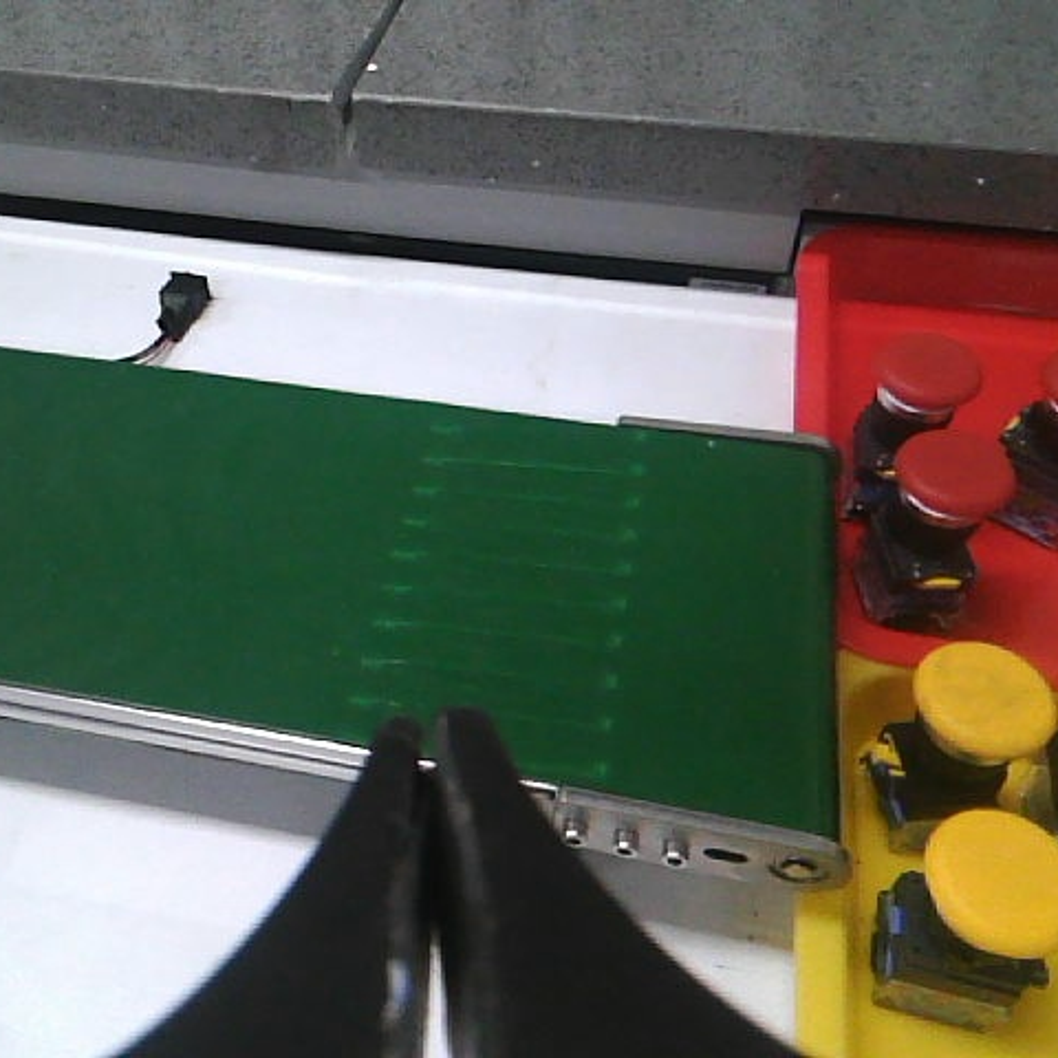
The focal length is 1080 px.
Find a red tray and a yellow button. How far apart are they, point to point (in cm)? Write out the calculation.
Red tray: at (1010, 296), depth ≈ 52.0 cm
Yellow button: at (1006, 887), depth ≈ 27.7 cm
Offset in the image plane ≈ 23.5 cm
Depth offset = 52.0 − 27.7 = 24.3 cm
Distance = √(offset in the image plane² + depth offset²) = √(23.5² + 24.3²) = 33.8 cm
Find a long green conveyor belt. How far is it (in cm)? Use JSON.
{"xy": [250, 552], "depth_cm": 37.4}
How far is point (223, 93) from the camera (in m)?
0.53
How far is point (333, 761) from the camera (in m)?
0.33
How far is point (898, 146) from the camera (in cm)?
47.2
